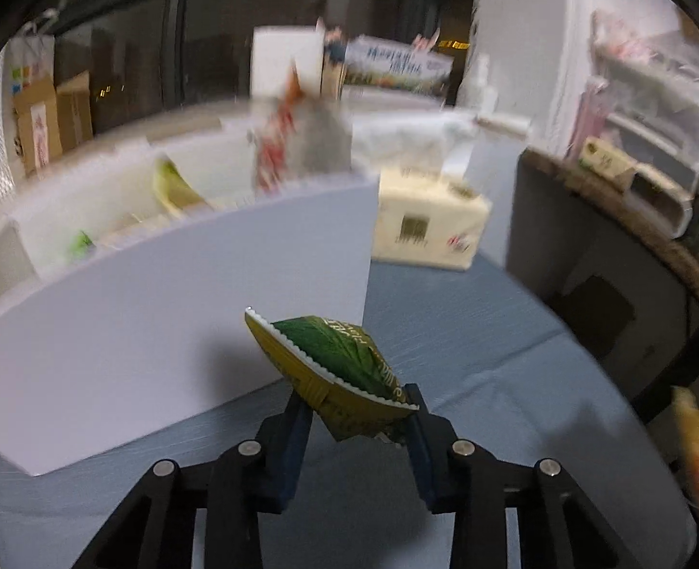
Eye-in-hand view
The distance from the camera to the spot at pixel (215, 363) comes out to 13.6 cm.
The distance from the camera to the spot at pixel (148, 107) comes out to 56.8 cm.
The distance from the camera to the spot at pixel (583, 144) comes out to 45.6 cm.
The distance from the camera to the spot at pixel (178, 205) comes out to 11.8 cm.
The distance from the camera to the spot at pixel (275, 198) comes out to 10.7 cm.
The distance from the camera to the spot at pixel (450, 373) comes out to 19.1 cm.
From the lens, the spot at pixel (301, 238) is about 12.4 cm away.
